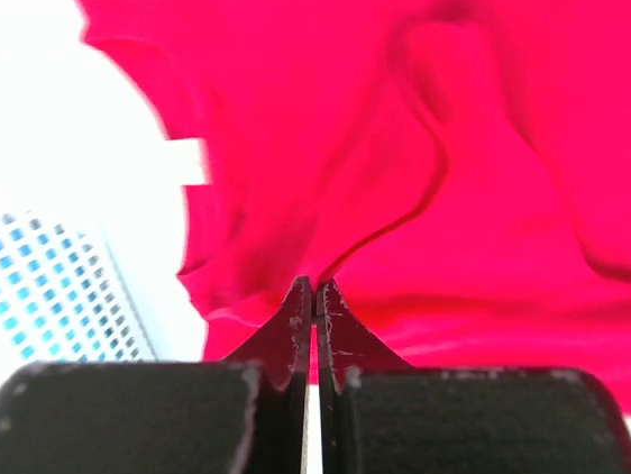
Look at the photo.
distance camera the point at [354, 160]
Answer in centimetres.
20.0cm

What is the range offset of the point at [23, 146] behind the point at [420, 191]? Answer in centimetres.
11.7cm

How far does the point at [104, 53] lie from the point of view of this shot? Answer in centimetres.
23.6cm

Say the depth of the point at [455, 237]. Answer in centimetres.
19.5cm

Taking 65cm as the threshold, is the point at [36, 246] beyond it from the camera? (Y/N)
N

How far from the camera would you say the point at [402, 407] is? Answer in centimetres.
3.3cm

